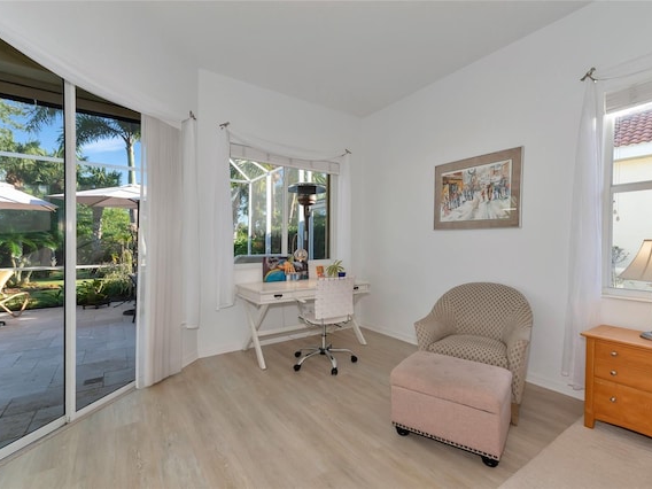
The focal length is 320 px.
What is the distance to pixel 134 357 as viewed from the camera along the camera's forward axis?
2872 mm

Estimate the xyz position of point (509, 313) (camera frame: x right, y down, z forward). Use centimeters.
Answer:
(154, 58, 263)

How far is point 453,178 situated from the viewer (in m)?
3.45

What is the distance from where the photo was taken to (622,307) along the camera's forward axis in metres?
2.29

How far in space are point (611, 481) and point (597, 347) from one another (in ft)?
2.53

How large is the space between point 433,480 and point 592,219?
2144mm

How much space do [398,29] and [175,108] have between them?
7.03 feet

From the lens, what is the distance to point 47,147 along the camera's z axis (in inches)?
85.0

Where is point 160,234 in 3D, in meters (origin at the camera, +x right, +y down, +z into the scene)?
(-1.47, -0.09, 2.86)

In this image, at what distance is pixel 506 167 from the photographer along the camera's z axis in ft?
9.81

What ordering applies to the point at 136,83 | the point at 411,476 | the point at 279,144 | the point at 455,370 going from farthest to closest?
the point at 279,144 → the point at 136,83 → the point at 455,370 → the point at 411,476

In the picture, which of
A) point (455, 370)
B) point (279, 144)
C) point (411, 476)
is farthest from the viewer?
point (279, 144)

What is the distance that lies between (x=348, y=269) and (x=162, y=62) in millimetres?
3136

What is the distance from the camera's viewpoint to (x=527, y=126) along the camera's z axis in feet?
9.33

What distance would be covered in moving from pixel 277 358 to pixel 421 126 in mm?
3213

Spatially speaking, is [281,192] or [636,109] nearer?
[636,109]

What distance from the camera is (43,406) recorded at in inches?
86.4

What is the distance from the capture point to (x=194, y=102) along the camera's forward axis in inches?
132

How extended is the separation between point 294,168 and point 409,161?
1499 millimetres

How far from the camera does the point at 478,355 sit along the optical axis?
2.33 meters

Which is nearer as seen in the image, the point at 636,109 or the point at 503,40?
the point at 636,109

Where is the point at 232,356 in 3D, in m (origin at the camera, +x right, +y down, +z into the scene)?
(-1.02, 1.23, 3.52)
